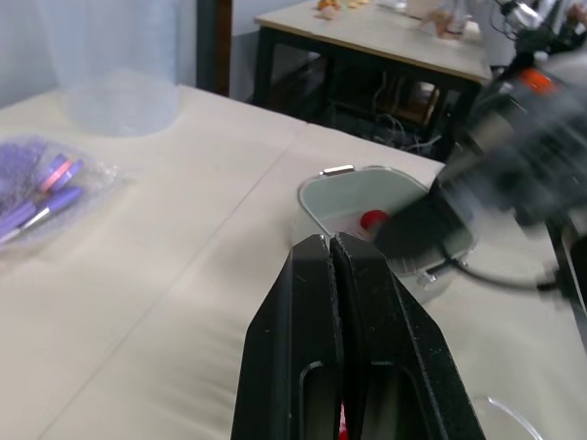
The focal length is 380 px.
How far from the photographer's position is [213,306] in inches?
13.58

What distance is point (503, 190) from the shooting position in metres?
0.165

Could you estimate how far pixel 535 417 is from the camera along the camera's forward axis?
31.1cm

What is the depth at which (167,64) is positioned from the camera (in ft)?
1.830

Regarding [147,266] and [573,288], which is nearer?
[573,288]

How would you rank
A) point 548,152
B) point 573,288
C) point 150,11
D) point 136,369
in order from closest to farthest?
point 548,152
point 573,288
point 136,369
point 150,11

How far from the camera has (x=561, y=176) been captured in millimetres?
153

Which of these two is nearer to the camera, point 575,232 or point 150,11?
point 575,232

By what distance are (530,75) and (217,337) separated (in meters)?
0.279

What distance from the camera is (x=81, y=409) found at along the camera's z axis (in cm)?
25.8

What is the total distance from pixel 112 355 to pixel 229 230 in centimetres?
17.7

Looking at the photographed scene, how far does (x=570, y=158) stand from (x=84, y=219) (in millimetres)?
413

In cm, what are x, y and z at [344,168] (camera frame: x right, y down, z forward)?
(5.4, -5.5, 40.7)

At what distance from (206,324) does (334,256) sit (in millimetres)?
274

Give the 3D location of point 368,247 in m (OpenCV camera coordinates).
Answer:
(0.016, 0.006, 0.079)

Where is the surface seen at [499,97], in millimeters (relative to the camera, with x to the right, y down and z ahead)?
(88, -52, 162)

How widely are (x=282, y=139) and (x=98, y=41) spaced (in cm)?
28.3

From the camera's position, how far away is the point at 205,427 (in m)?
0.262

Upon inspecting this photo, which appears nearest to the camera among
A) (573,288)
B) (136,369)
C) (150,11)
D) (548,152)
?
(548,152)

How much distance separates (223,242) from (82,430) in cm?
20.7

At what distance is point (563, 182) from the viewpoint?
0.154m

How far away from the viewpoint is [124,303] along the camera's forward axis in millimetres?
331

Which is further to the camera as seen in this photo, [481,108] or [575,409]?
[575,409]
